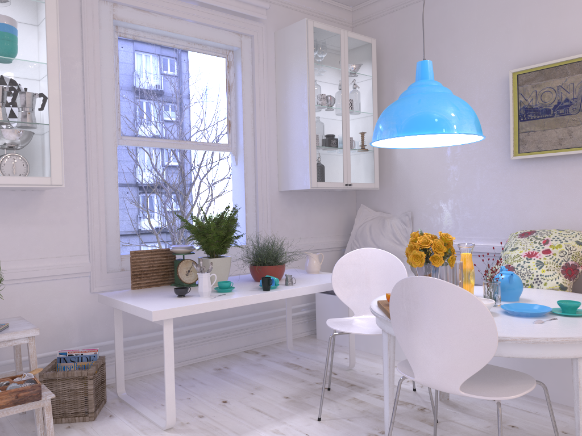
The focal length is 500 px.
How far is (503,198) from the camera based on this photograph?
369cm

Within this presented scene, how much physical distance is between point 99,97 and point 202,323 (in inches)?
66.9

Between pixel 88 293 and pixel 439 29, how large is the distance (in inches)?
130

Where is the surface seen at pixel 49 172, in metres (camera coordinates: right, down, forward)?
(-1.28, -0.24, 2.67)

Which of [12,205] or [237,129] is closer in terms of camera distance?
[12,205]

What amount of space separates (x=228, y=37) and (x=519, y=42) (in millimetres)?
2135

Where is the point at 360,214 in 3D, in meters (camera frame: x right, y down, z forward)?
(0.63, -0.03, 4.54)

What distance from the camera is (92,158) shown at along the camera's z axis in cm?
320

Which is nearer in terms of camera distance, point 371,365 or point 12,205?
point 12,205

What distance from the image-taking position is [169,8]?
140 inches

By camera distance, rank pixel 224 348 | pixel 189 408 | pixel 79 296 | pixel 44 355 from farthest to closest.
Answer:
1. pixel 224 348
2. pixel 79 296
3. pixel 44 355
4. pixel 189 408

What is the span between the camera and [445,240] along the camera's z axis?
2289 mm

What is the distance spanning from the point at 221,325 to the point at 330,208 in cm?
147

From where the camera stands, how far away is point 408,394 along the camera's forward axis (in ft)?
9.54

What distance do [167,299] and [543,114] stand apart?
2.71 metres

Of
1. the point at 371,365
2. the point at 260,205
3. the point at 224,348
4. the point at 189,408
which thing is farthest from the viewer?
the point at 260,205

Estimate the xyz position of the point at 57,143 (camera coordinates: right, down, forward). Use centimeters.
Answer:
(-125, -40, 270)

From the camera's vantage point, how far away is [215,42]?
3.83 metres

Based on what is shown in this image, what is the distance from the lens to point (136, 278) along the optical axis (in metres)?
3.07

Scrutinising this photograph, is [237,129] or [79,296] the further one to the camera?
[237,129]

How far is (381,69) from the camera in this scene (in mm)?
4516

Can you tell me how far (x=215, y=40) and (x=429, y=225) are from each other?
2.26 meters

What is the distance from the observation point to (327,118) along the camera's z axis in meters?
4.00
